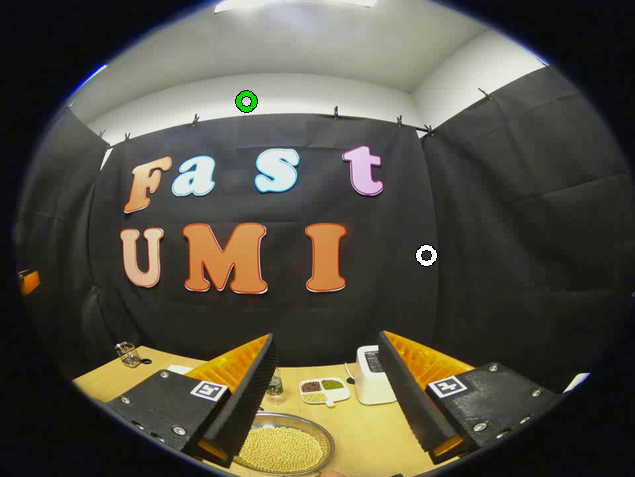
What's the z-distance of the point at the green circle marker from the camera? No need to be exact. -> 1.57 meters
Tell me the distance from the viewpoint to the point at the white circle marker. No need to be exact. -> 0.88 meters
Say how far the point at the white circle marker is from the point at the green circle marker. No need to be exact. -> 2.10 meters
